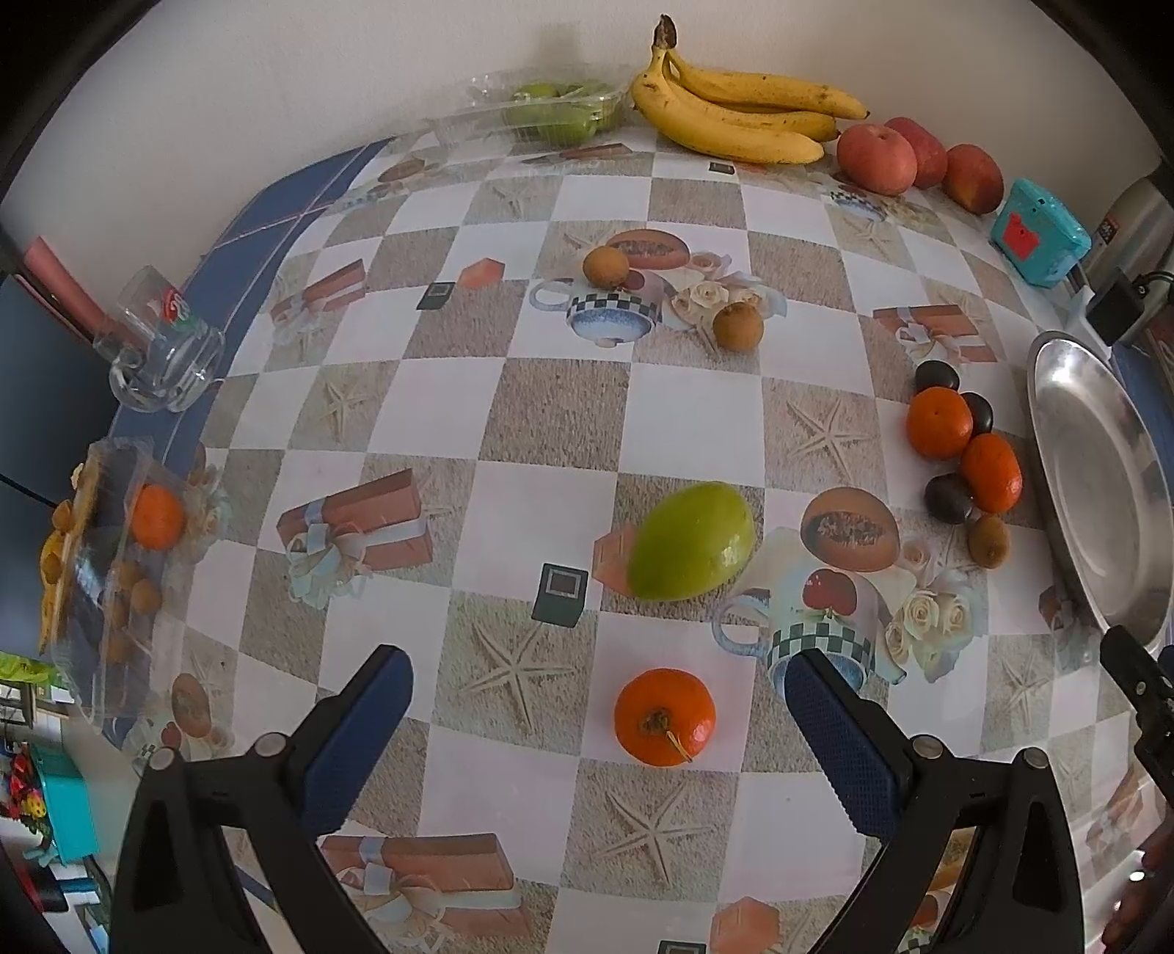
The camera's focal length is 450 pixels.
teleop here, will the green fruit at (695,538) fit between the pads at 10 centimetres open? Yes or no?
Yes.
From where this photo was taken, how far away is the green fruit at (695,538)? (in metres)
0.155 metres from the camera.
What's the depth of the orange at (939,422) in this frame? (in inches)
The camera is 6.6 inches from the orange at (939,422).
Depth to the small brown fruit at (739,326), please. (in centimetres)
It's about 20.0 centimetres away.
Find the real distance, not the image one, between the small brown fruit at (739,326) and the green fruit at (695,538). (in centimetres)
Roughly 11.6 centimetres in a straight line.
